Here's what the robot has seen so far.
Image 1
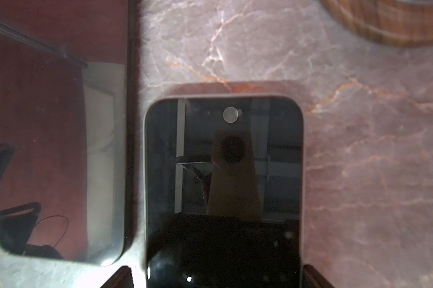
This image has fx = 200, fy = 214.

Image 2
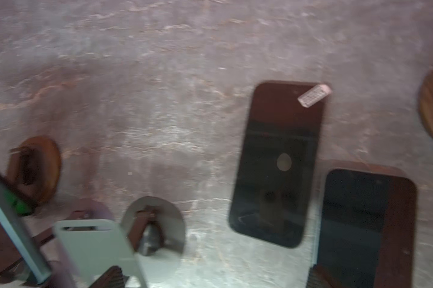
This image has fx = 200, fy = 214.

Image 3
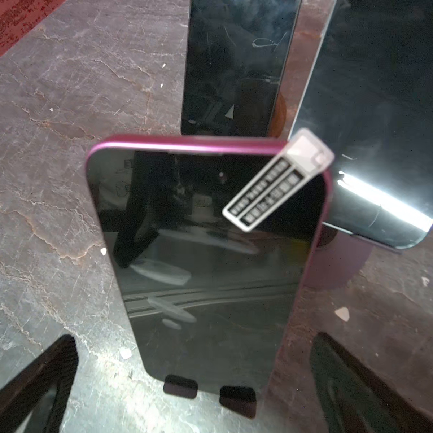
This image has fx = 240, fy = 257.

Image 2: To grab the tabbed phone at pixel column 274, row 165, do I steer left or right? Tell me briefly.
Right!
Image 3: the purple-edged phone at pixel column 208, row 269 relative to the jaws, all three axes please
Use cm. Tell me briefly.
Go 0.7 centimeters right, 3.1 centimeters up and 0.7 centimeters forward.
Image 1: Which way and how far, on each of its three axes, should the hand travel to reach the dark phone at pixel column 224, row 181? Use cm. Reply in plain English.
0.6 centimeters right, 4.0 centimeters up and 1.6 centimeters forward in the hand's frame.
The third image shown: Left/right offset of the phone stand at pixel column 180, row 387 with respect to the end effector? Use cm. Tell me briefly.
Best guess: 0.5 centimeters left.
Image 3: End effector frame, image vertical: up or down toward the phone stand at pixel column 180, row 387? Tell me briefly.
Needs to go down.
